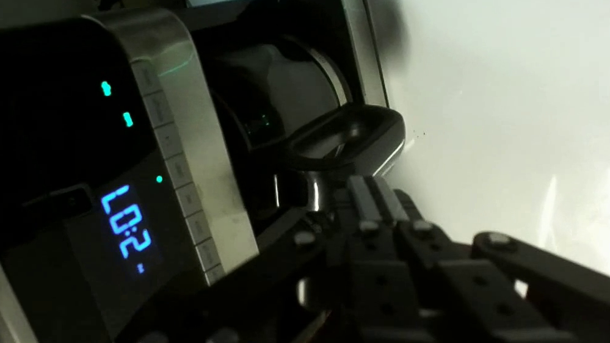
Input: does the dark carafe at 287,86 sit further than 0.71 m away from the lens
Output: no
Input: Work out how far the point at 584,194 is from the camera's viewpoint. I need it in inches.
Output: approx. 16.3 in
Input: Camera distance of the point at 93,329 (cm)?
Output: approx. 18.7 cm
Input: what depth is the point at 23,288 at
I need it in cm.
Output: approx. 16.5 cm
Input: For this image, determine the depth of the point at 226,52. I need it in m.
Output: approx. 0.332 m
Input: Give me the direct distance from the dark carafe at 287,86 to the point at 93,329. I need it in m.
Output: approx. 0.211 m
